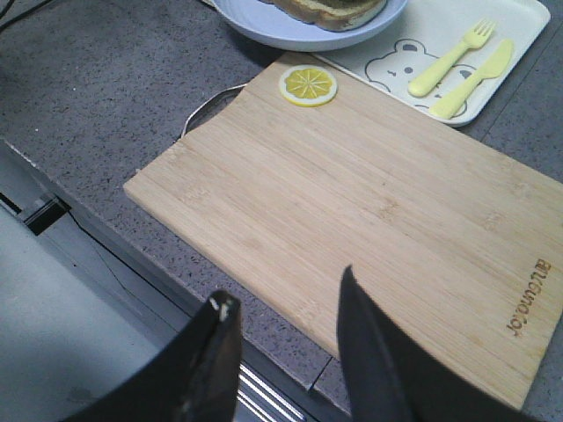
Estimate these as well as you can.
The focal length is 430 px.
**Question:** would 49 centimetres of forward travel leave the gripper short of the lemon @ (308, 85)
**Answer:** No.

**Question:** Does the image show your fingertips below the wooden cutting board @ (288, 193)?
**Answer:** Yes.

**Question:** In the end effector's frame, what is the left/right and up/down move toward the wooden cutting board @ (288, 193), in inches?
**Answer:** Go 0.1 inches right and 2.0 inches down.

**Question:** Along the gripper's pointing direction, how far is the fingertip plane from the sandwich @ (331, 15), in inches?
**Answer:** The sandwich @ (331, 15): 15.8 inches.

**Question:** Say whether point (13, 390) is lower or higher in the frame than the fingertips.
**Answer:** Point (13, 390) is lower in the frame.

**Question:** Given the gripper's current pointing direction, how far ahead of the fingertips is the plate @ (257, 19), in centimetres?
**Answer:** 43.2 centimetres ahead.

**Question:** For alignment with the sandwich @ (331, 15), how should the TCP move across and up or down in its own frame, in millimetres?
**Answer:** It's 49 millimetres right and 93 millimetres up.

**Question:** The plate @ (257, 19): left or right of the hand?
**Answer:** Left.

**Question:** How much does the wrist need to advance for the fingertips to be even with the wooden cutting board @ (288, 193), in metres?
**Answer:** 0.244 metres.

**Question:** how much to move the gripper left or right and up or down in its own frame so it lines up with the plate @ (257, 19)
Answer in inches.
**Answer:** You'd move 1.2 inches left and 3.5 inches up.

